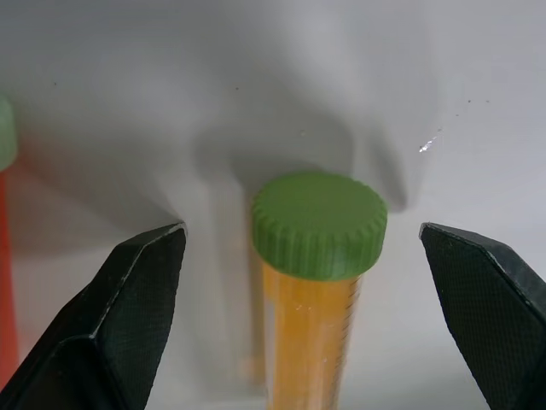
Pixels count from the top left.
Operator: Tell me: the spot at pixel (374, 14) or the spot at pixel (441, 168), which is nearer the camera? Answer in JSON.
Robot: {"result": "spot at pixel (374, 14)"}
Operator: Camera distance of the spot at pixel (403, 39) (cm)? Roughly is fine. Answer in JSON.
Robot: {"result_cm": 8}
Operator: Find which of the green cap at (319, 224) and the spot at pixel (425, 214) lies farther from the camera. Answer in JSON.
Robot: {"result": "spot at pixel (425, 214)"}
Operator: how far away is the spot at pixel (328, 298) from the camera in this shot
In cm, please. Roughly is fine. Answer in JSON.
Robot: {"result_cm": 9}
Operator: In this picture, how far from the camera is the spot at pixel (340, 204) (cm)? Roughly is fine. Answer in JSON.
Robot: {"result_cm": 8}
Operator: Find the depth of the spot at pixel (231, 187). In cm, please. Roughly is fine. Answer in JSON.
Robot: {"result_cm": 10}
